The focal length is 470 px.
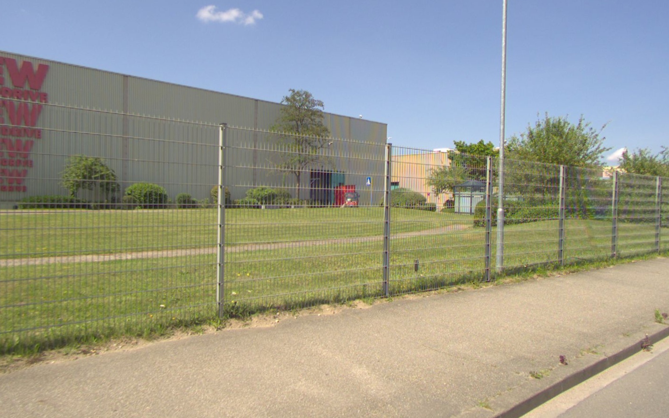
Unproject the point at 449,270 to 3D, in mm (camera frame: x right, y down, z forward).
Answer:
(1939, 1009, 8158)

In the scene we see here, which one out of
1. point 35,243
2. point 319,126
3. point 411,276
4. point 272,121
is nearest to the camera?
point 411,276

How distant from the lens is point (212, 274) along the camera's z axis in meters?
6.87

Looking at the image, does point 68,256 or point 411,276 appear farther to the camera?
point 68,256

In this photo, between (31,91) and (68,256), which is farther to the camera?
(31,91)

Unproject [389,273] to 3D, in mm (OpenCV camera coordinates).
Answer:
(870, 1005, 7683)

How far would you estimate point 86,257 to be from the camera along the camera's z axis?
8.74 m

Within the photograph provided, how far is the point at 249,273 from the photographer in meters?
7.16

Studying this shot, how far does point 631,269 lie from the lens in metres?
10.1

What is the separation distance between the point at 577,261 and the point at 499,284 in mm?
3146

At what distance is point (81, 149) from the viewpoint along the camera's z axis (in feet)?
131

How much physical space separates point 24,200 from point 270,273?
116 ft

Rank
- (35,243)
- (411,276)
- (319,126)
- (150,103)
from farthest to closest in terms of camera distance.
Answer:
(319,126), (150,103), (35,243), (411,276)

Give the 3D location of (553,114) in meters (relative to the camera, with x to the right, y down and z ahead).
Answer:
(10.48, -4.37, 23.36)

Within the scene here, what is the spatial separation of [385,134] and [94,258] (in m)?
63.1

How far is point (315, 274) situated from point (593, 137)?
20.6 metres

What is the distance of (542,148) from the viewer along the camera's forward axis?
21.7 meters

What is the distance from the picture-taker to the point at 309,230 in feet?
55.1

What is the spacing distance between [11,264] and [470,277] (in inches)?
289

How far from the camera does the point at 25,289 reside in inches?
204

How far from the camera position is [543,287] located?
772 cm

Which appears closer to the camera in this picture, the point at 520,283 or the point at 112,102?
the point at 520,283

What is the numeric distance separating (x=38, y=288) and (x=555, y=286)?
7528mm
